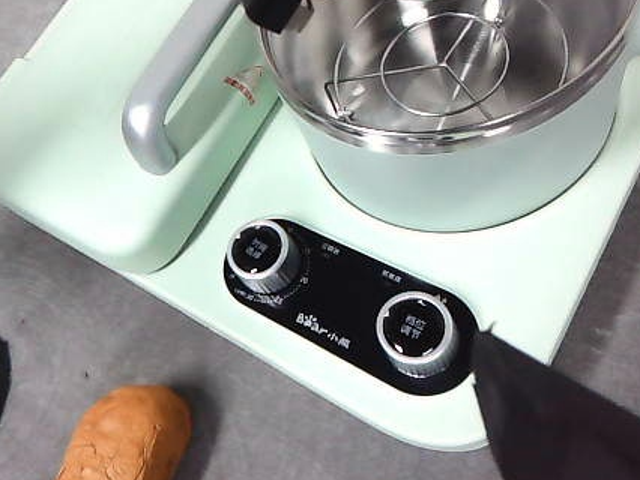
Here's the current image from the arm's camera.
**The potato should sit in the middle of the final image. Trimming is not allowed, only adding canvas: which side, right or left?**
left

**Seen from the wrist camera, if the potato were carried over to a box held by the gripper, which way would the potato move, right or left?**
right

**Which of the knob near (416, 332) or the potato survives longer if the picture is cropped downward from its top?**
the potato

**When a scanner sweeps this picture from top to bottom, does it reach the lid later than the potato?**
no

